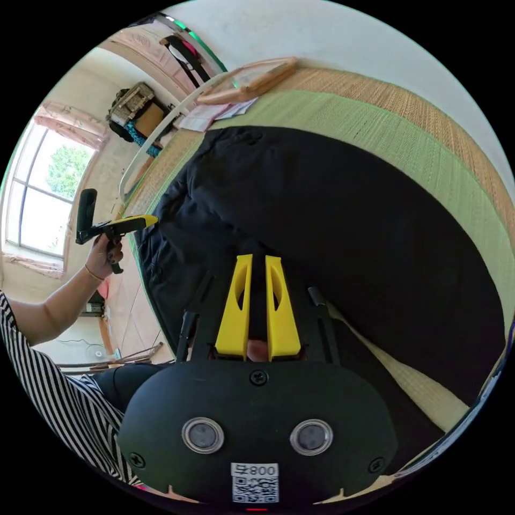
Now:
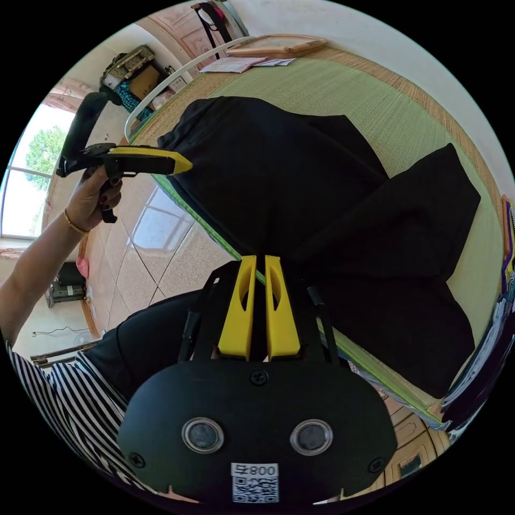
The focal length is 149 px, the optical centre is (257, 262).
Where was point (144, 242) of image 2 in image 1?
hidden
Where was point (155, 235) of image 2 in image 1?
hidden
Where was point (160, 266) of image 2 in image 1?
hidden
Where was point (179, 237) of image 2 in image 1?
hidden
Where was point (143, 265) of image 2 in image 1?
hidden
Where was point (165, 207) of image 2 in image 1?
hidden
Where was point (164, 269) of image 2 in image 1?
hidden
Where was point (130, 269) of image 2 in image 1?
[142, 301]
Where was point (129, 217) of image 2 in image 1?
hidden
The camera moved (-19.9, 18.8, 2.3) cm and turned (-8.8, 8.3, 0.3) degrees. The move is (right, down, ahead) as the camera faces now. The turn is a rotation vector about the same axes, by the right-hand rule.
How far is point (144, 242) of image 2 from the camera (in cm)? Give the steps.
Same point in image 1: hidden, so can't triangulate
Depth: about 114.0 cm
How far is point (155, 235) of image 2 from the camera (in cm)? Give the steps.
Same point in image 1: hidden, so can't triangulate
Depth: about 109.8 cm
